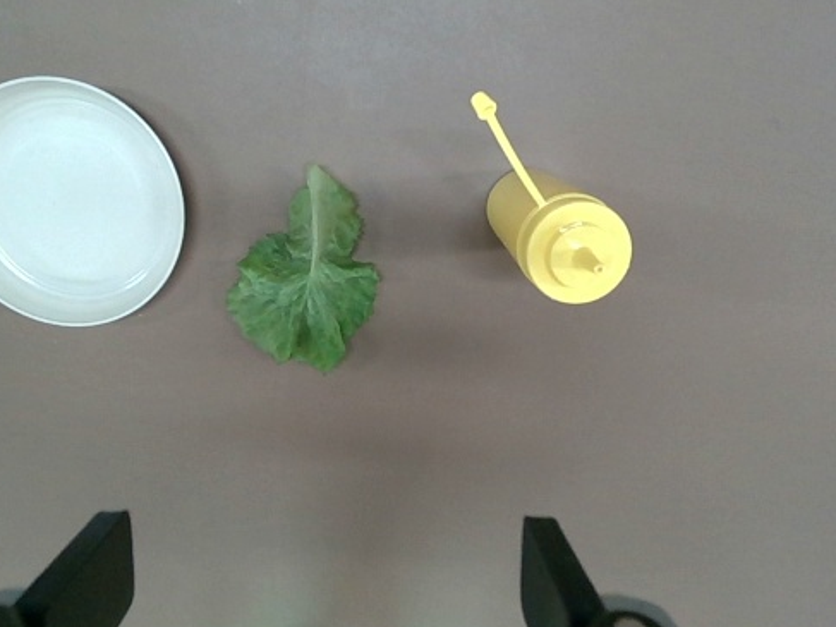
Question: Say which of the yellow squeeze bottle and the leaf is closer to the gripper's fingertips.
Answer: The yellow squeeze bottle.

